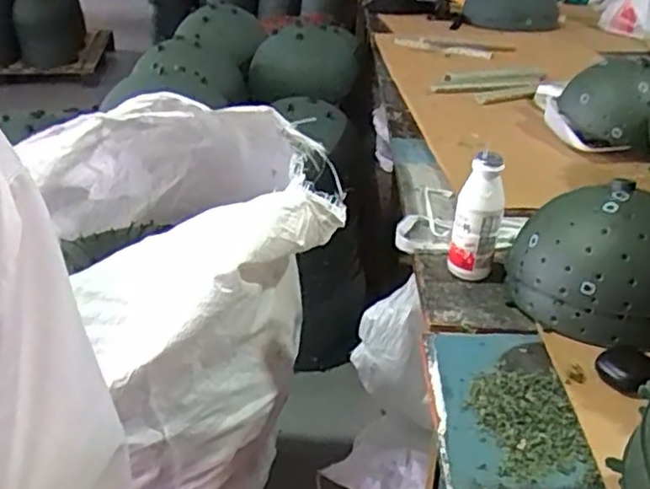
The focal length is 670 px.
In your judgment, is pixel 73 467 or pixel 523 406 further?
pixel 523 406

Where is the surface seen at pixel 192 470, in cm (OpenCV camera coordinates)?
(-16.0, 27.3, 80.6)

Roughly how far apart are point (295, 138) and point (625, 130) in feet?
1.81

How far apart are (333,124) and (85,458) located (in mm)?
1414

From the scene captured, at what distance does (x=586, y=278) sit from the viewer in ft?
2.16

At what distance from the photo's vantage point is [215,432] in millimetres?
809

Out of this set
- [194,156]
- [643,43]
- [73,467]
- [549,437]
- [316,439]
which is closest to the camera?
[73,467]

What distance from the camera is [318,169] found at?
0.98 meters

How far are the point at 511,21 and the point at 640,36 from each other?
0.46 meters

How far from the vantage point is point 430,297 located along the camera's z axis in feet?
2.45

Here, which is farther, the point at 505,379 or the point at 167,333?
the point at 167,333

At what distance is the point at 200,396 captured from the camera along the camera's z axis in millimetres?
784

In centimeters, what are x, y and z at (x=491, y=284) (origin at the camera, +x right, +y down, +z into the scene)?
(19.3, 4.6, 77.1)

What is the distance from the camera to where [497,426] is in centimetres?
56.1

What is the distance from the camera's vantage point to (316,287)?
1583 millimetres

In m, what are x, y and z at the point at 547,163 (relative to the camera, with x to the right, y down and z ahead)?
(0.403, -0.146, 1.206)

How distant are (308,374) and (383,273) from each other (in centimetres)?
48.5

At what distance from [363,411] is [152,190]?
0.85 metres

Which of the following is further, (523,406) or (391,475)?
(391,475)

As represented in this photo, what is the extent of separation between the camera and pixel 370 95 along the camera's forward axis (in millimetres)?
2842

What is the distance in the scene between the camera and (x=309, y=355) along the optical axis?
174.0 centimetres

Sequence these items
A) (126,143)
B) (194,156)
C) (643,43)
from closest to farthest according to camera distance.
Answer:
(126,143) → (194,156) → (643,43)

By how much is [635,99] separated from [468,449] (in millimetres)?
783
